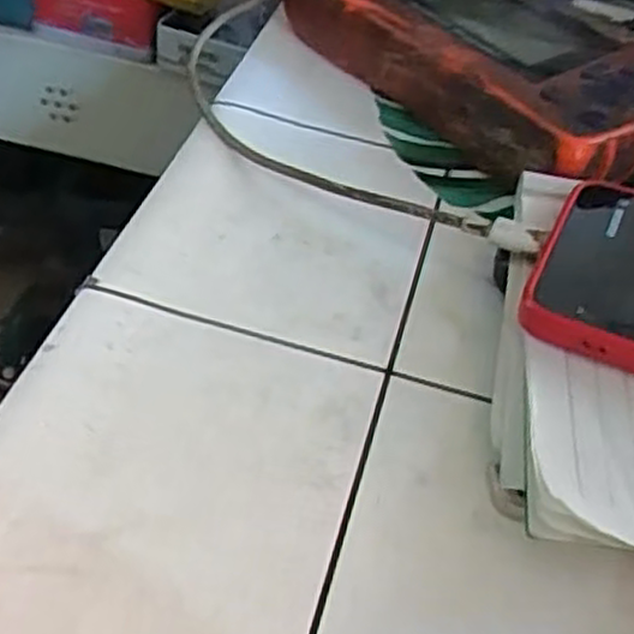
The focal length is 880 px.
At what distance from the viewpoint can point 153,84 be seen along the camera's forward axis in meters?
0.662

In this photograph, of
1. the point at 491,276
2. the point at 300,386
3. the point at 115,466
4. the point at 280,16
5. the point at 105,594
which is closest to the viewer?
the point at 105,594

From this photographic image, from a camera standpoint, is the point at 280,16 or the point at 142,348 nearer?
the point at 142,348

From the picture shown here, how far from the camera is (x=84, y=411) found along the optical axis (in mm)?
252

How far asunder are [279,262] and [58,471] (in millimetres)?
109

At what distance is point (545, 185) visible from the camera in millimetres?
316

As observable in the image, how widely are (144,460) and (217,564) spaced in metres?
0.037

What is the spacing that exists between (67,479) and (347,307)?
110 mm

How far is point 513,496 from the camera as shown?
0.244 meters

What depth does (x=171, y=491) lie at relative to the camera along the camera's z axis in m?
0.237

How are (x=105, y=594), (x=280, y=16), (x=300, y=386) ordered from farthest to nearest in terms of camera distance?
(x=280, y=16)
(x=300, y=386)
(x=105, y=594)

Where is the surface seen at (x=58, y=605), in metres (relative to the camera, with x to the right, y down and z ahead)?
(-0.063, 0.070, 0.212)

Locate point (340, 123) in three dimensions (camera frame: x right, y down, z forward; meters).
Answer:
(0.010, -0.081, 0.367)

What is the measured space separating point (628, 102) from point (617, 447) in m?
0.156

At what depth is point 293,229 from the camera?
318 millimetres

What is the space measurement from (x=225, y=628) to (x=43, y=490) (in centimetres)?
6.2

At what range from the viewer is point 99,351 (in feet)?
0.878

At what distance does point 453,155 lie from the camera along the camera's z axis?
0.358 meters

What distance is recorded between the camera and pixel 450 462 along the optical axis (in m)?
0.252

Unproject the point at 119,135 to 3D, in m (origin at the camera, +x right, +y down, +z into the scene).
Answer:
(-0.158, -0.145, 0.696)

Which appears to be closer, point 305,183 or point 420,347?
point 420,347

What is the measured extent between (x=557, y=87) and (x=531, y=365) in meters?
0.136

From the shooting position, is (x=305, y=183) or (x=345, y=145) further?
(x=345, y=145)
